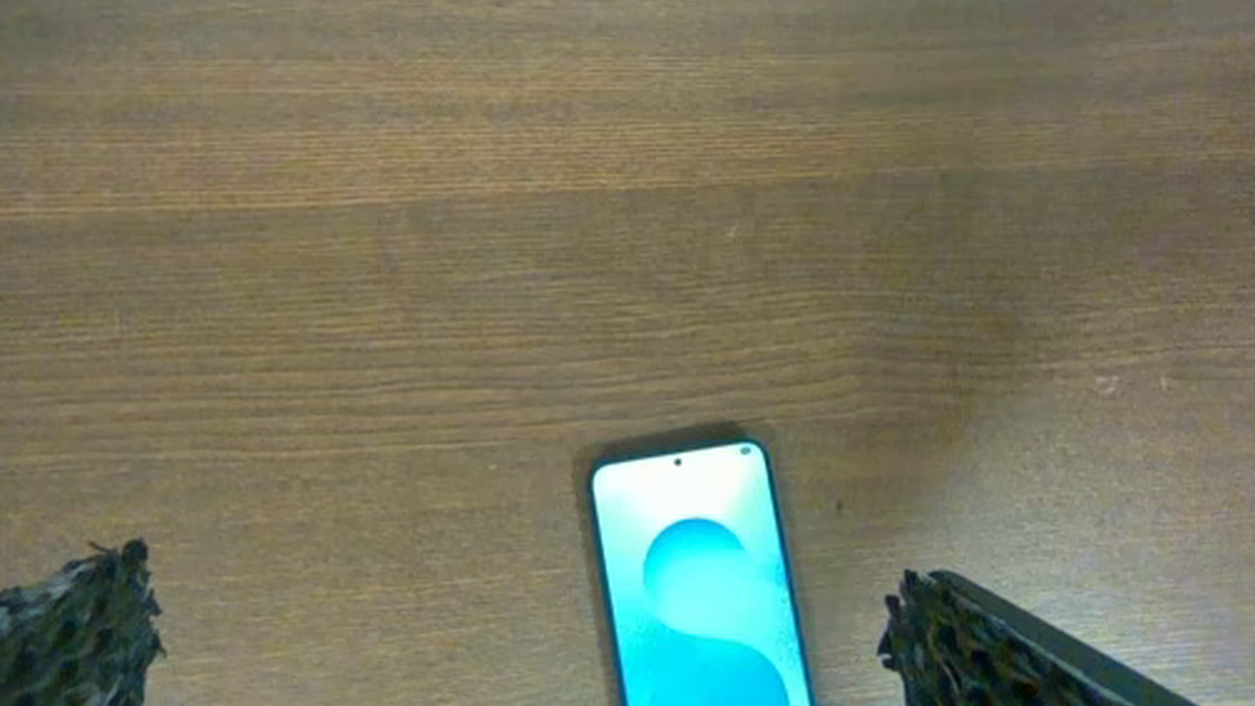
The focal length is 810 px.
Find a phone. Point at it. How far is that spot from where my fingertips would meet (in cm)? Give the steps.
Where the fingertips would meet: at (530, 608), depth ≈ 9.5 cm
Phone: at (711, 660), depth ≈ 31.7 cm
Ahead = object depth - fingertip depth = 31.7 - 9.5 = 22.2 cm
Right of the fingertips ≈ 6.9 cm
Down from the fingertips ≈ 9.9 cm
Distance = √(ahead² + right² + down²) = √(22.2² + 6.9² + 9.9²) = 25.3 cm
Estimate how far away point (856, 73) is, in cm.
37.5
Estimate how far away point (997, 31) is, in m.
0.39
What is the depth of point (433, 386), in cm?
33.4
